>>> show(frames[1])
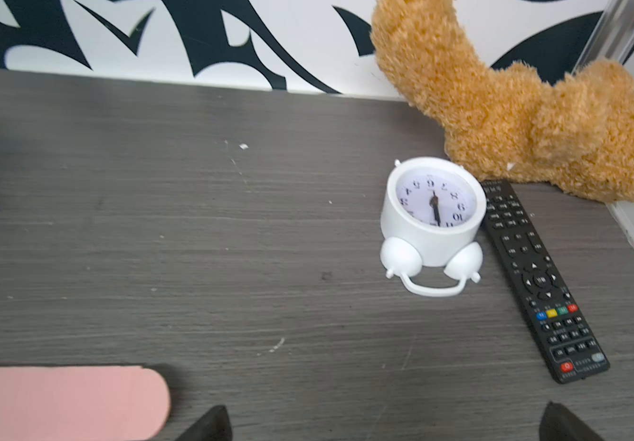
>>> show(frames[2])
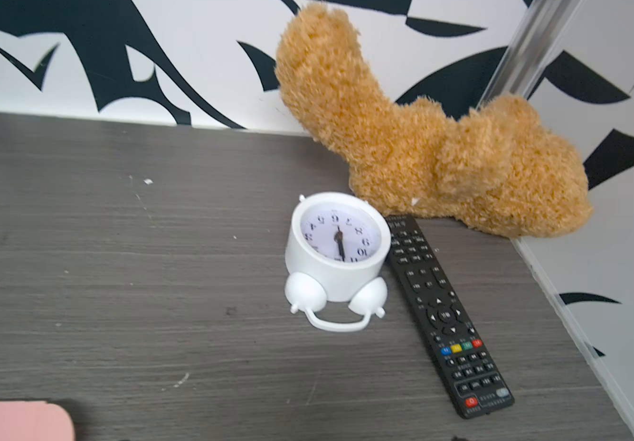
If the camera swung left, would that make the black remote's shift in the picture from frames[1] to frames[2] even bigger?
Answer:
No.
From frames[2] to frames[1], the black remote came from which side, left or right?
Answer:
Left.
